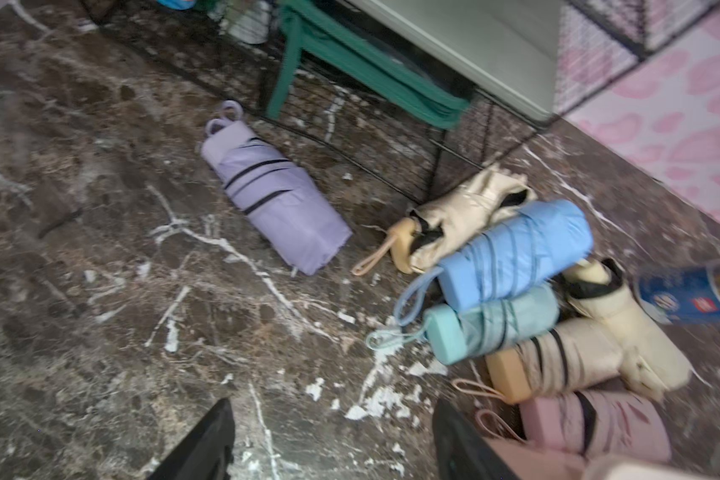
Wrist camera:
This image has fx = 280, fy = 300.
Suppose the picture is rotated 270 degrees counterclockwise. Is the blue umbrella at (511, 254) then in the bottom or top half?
Bottom
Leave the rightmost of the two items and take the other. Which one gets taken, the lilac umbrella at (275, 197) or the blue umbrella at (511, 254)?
The lilac umbrella
